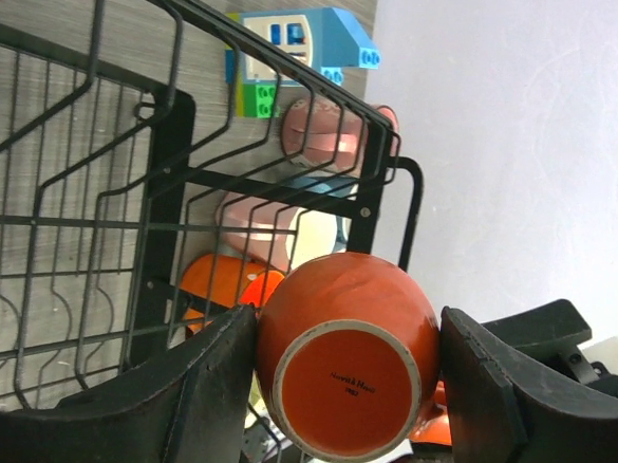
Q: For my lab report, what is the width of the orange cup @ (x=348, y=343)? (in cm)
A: 5.1 centimeters or so.
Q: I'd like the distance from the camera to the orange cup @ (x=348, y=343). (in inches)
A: It's 4.8 inches away.
